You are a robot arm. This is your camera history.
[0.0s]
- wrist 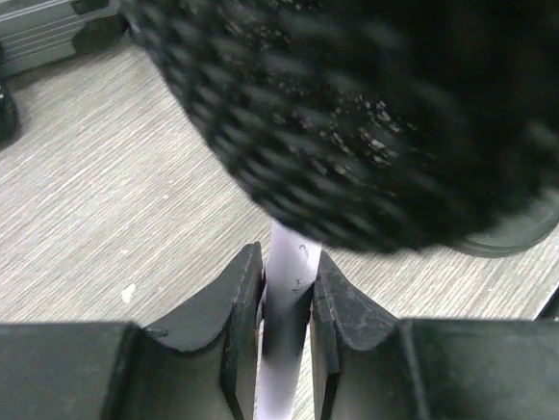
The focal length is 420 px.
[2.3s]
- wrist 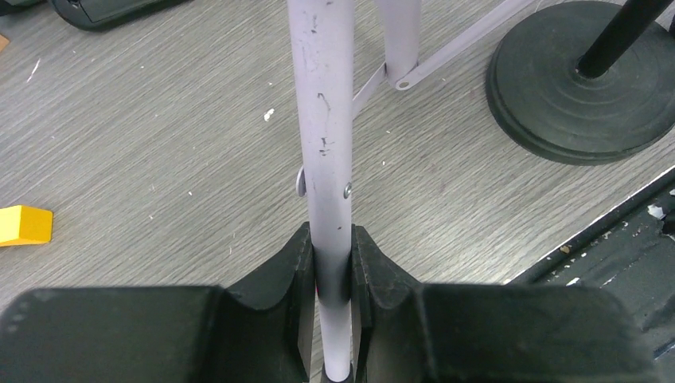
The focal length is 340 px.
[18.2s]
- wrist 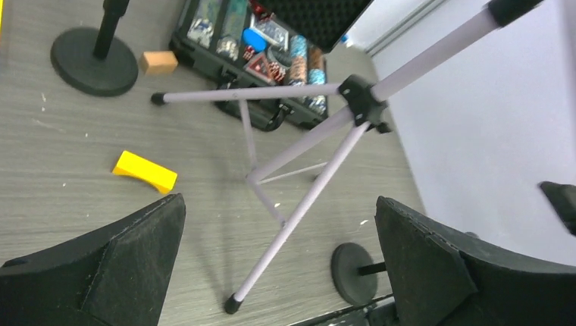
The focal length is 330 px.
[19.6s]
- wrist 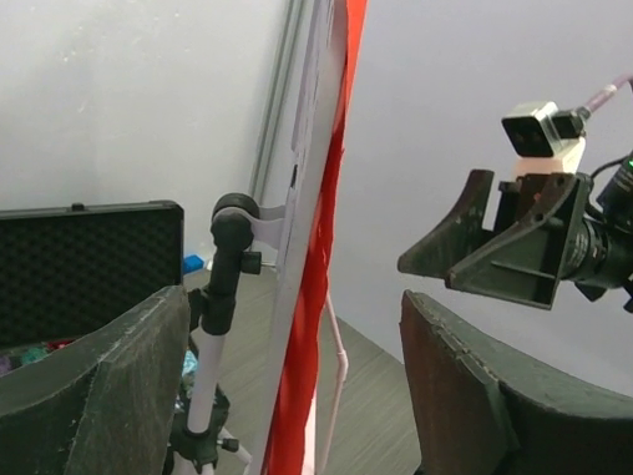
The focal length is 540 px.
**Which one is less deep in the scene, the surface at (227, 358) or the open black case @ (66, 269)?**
open black case @ (66, 269)

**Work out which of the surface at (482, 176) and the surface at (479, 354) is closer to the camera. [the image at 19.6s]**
surface at (479, 354)

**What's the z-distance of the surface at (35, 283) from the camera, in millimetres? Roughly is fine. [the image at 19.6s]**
807

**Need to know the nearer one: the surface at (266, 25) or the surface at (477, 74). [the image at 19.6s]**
surface at (477, 74)

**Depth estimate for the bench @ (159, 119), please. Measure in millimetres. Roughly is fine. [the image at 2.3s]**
279

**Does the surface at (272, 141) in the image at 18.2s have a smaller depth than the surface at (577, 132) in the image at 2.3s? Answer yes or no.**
no

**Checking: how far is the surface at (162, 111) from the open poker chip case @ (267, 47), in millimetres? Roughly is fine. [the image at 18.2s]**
251

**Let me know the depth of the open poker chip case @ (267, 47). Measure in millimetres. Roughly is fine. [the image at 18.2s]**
639

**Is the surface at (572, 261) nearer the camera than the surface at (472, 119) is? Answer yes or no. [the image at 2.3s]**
yes

